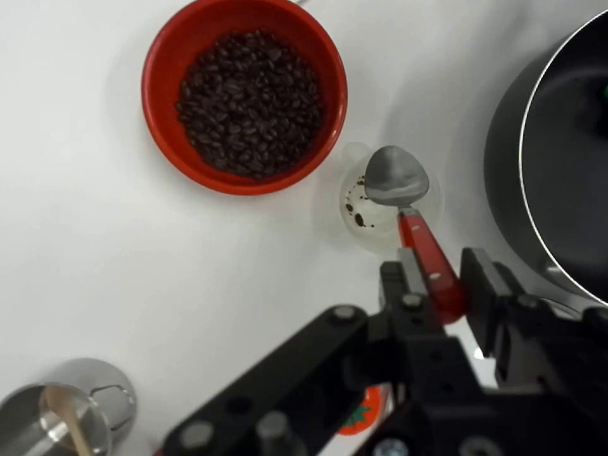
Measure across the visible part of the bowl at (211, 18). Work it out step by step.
Actual size: about 15.9 cm
Edges: (142, 97), (347, 97)
Size in the image = 347 - 142 = 205 px
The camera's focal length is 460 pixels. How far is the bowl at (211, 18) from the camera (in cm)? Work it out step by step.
Distance = focal length * actual size / size in the image = 460 * 15.9 / 205 = 35.7 cm
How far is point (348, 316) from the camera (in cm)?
11.8
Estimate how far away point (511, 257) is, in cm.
44.6
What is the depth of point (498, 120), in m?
0.40
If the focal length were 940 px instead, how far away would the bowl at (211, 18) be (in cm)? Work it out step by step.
Distance = focal length * actual size / size in the image = 940 * 15.9 / 205 = 72.9 cm
